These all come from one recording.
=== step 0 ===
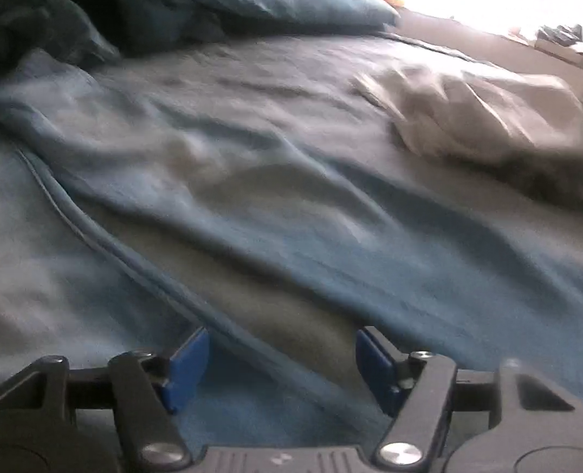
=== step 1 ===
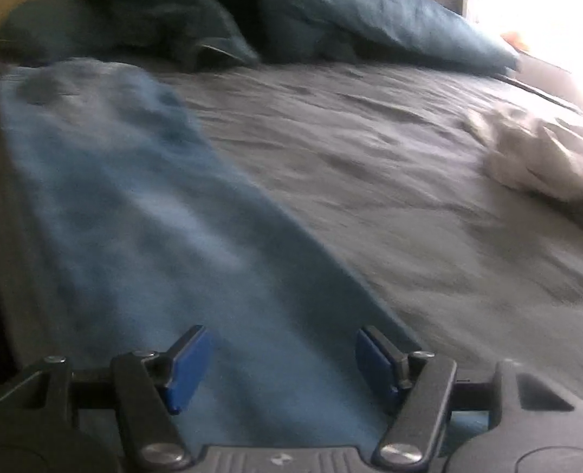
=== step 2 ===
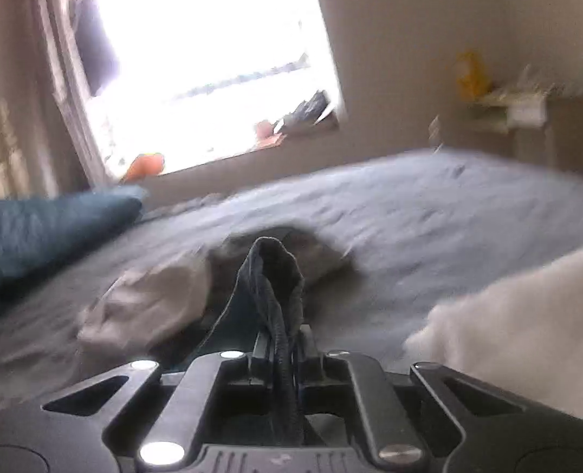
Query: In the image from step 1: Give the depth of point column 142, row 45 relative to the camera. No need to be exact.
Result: The camera is 65cm from point column 142, row 45.
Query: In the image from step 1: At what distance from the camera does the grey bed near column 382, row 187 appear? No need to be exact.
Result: 35cm, roughly.
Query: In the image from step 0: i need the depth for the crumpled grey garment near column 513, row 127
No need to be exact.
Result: It's roughly 34cm from the lens.
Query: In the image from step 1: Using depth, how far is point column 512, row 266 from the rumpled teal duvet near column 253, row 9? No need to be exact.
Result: About 69cm, straight-line.
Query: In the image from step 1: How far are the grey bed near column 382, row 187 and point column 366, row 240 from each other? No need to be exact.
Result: It's about 9cm.
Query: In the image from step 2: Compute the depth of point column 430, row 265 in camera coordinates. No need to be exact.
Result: I'd estimate 57cm.
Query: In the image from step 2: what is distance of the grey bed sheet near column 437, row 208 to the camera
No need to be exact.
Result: Depth: 81cm.
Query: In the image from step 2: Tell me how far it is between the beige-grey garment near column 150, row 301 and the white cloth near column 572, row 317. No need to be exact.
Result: Estimated: 48cm.
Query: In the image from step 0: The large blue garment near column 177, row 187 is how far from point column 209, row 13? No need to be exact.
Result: Roughly 60cm.
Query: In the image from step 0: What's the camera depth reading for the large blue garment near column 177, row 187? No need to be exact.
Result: Looks like 27cm.
